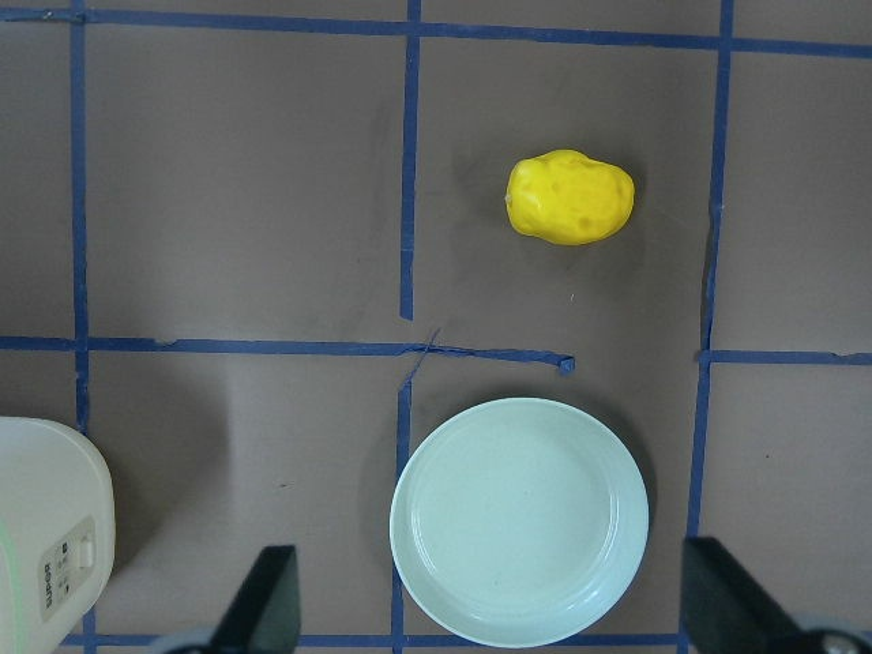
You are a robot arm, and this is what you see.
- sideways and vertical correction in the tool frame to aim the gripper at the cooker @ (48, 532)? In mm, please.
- left: 249 millimetres, then down: 85 millimetres
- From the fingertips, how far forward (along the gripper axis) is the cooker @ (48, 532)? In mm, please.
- 213 millimetres
